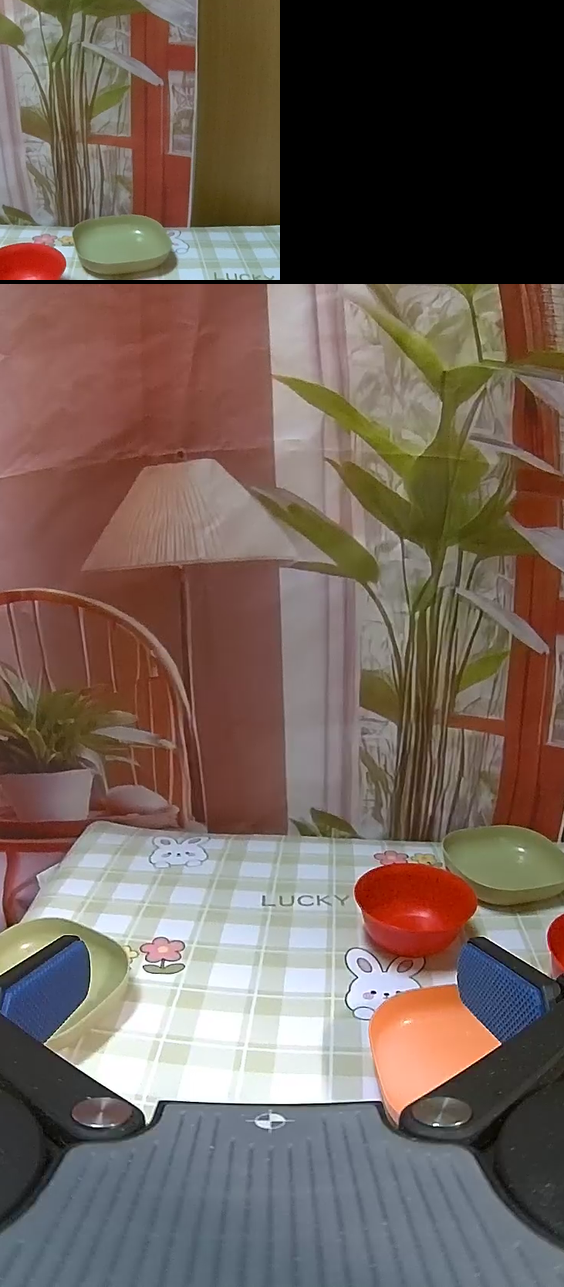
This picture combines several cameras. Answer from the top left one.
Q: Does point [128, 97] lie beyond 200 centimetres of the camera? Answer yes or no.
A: no
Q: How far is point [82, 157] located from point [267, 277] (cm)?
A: The direct distance between point [82, 157] and point [267, 277] works out to 38.1 centimetres.
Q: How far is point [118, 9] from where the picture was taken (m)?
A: Point [118, 9] has a depth from the camera of 0.651 metres.
